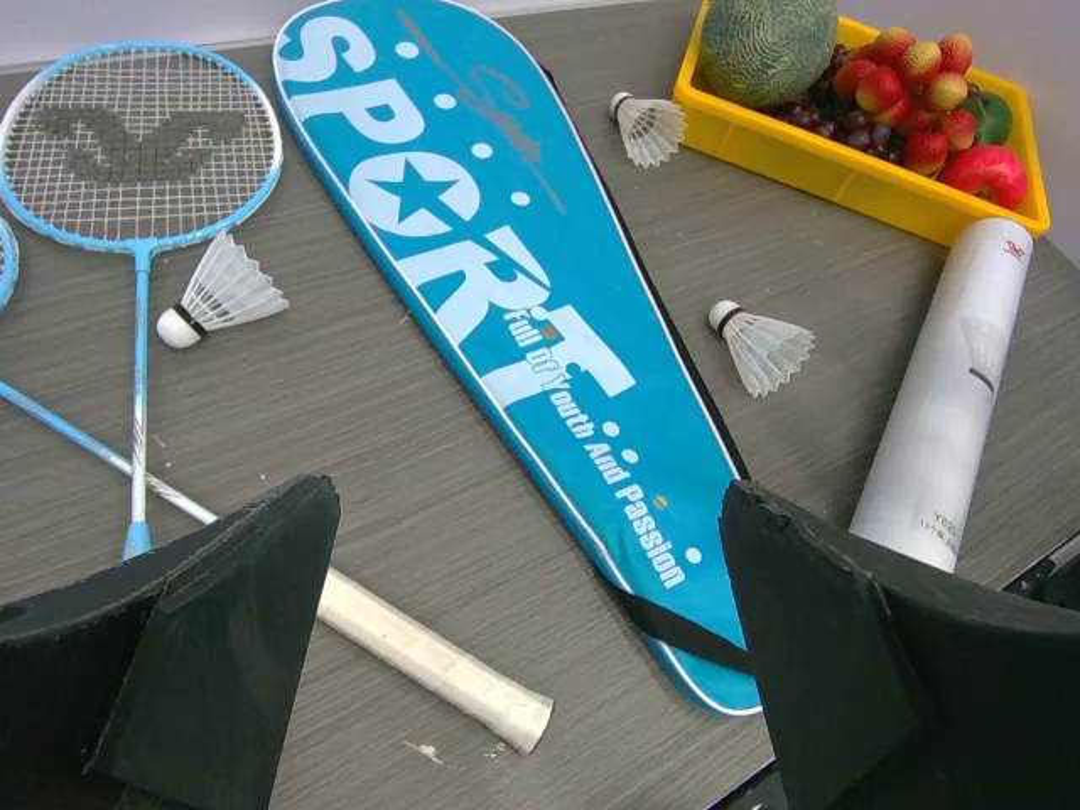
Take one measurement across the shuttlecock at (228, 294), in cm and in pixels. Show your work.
Real size: about 7.7 cm
Endpoints: (175, 348), (258, 265)
Apparent size = sqrt((258 - 175)^2 + (348 - 265)^2) = 117 px
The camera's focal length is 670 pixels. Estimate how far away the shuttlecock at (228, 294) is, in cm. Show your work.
Distance from the camera = focal length * real size / apparent size = 670 * 7.7 / 117 = 44.1 cm
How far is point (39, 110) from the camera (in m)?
0.504
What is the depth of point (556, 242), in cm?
53.3
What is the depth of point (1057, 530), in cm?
51.3
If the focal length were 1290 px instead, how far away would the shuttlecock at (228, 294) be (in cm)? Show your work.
Distance from the camera = focal length * real size / apparent size = 1290 * 7.7 / 117 = 84.9 cm
